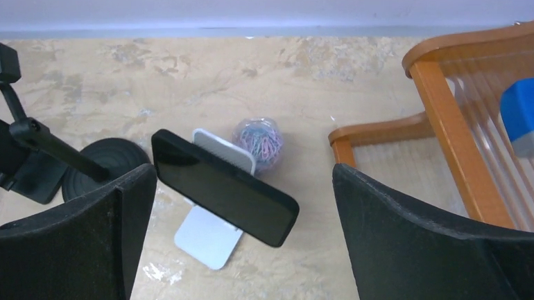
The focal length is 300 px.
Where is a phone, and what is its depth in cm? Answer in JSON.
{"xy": [253, 206], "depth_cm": 26.0}
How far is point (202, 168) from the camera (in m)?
0.266
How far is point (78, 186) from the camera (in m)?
0.367
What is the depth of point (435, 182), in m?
0.346
